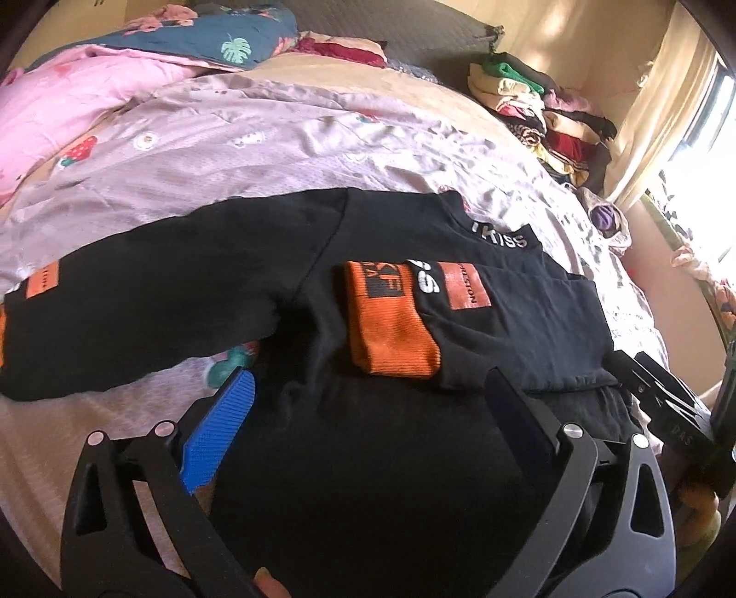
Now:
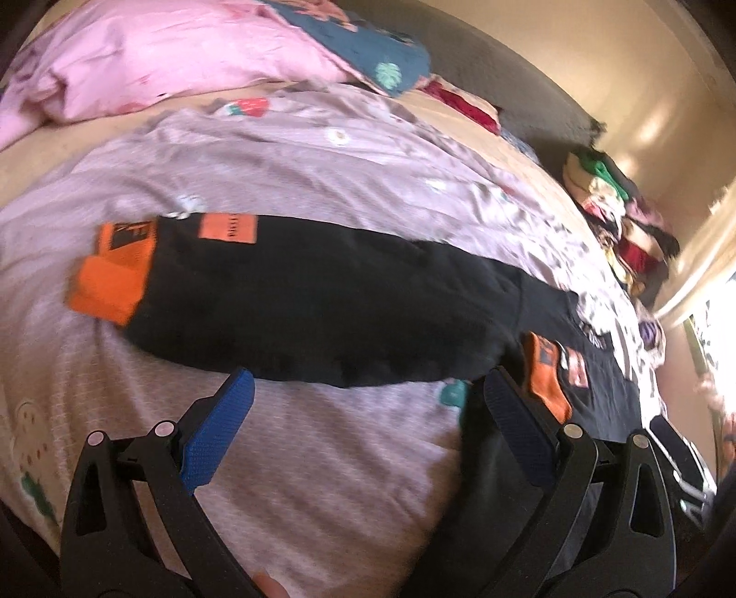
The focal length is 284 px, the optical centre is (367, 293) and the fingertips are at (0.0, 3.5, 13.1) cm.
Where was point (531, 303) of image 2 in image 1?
[361, 224]
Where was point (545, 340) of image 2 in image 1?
[382, 264]
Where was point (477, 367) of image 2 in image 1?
[241, 333]
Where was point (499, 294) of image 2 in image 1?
[296, 229]
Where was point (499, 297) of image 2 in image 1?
[292, 233]
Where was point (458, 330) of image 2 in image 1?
[218, 294]
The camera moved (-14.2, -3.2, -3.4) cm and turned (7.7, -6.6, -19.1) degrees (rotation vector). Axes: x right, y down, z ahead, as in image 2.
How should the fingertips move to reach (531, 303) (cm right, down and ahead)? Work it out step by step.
In image 1: (361, 224)
Lens distortion: too large to triangulate
Depth by eye ≈ 27.2 cm
Right of the camera ≈ 17.8 cm
Down from the camera ≈ 1.2 cm
Offset = (right, down, depth) - fingertips = (17.8, 1.2, 27.2) - (0.0, 3.5, 13.1) = (17.8, -2.3, 14.1) cm
Would closing now pinch that exact spot? no
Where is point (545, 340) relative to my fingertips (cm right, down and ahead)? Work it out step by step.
In image 1: (382, 264)
Lens distortion: too large to triangulate
Depth by eye ≈ 24.1 cm
Right of the camera ≈ 17.8 cm
Down from the camera ≈ 4.7 cm
Offset = (right, down, depth) - fingertips = (17.8, 4.7, 24.1) - (0.0, 3.5, 13.1) = (17.8, 1.2, 11.0) cm
Would closing now pinch that exact spot? no
